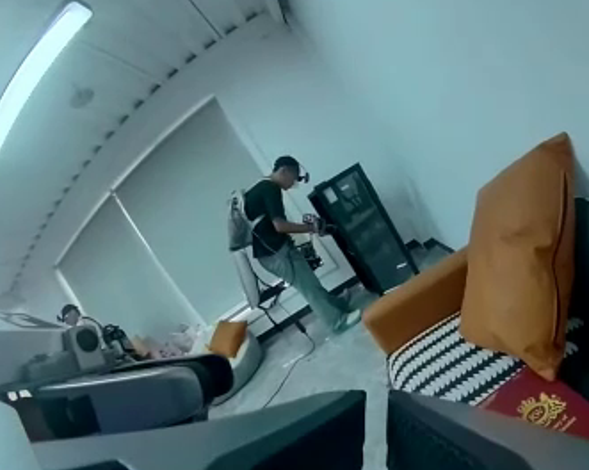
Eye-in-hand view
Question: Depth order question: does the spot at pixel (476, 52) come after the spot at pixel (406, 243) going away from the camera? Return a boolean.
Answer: False

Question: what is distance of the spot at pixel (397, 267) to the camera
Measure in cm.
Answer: 192

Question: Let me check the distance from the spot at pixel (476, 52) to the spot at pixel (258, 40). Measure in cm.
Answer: 259

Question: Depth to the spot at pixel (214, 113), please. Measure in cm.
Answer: 280

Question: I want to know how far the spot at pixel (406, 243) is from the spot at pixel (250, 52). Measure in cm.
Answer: 245

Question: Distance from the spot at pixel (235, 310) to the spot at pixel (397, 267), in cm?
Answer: 201

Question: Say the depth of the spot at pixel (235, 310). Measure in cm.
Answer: 314

